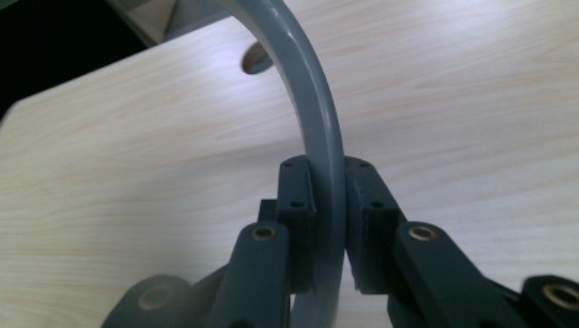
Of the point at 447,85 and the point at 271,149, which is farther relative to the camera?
the point at 271,149

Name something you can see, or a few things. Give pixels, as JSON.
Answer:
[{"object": "ring", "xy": [312, 112]}]

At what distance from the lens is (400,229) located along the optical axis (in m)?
0.072

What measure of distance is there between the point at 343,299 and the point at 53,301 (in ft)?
0.939

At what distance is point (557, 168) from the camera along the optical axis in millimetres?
168

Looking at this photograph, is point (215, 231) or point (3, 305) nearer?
point (215, 231)

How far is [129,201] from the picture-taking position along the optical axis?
0.318 meters

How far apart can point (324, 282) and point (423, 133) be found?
154 millimetres

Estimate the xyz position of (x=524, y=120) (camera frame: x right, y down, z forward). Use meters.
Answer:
(0.141, -0.026, 0.186)

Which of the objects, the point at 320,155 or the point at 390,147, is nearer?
the point at 320,155

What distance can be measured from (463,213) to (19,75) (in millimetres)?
1781

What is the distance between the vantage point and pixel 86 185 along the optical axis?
0.364m

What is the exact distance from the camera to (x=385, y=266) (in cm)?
7.8

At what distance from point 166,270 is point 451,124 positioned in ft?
0.788

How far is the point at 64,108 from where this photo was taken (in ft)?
1.579

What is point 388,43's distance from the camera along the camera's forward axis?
10.16 inches

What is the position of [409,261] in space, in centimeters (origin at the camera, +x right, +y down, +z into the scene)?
(2.4, 2.0, 6.3)

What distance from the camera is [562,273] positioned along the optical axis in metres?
0.149
